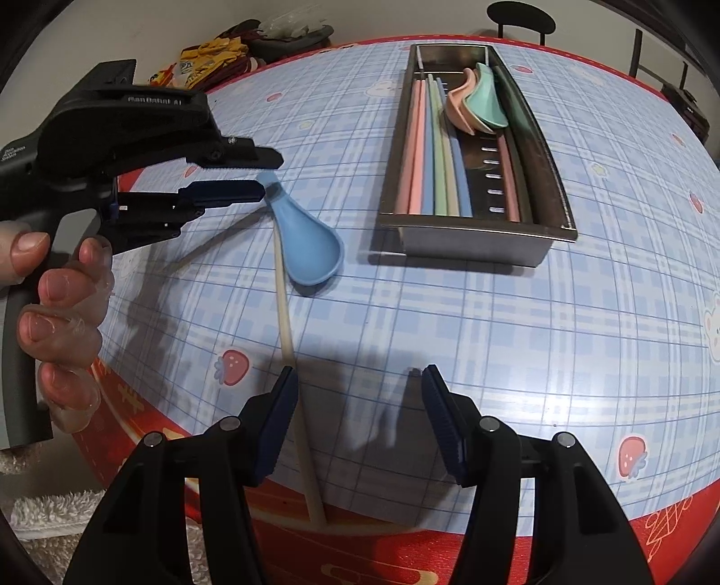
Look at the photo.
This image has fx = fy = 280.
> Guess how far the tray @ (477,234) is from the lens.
around 119 mm
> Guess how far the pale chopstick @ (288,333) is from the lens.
around 161 mm
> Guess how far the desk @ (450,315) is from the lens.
around 140 mm
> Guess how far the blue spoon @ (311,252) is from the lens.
around 171 mm
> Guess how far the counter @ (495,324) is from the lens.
around 131 mm
